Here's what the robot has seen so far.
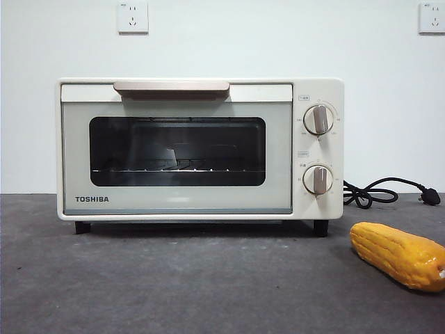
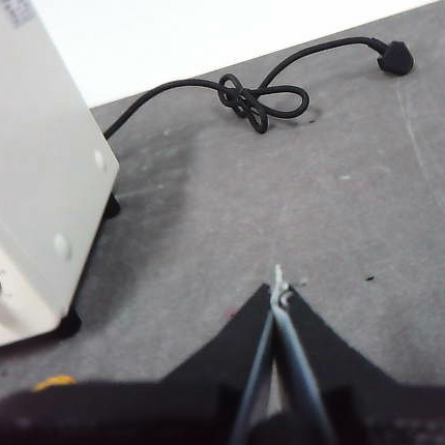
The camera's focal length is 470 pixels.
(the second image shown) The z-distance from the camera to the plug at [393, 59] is 20 inches.
